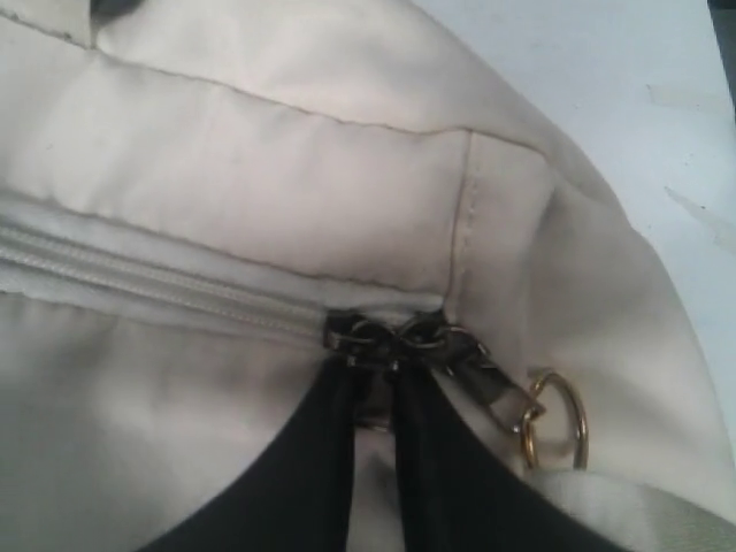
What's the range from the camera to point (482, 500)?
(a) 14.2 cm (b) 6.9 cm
(b)
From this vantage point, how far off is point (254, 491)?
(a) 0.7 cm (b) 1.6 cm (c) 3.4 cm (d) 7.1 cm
(d)
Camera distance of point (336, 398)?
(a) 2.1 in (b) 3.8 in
(b)
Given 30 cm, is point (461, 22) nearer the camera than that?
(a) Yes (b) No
(b)
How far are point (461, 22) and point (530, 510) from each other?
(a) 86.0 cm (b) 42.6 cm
(b)
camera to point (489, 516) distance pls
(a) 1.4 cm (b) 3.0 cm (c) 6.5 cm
(c)
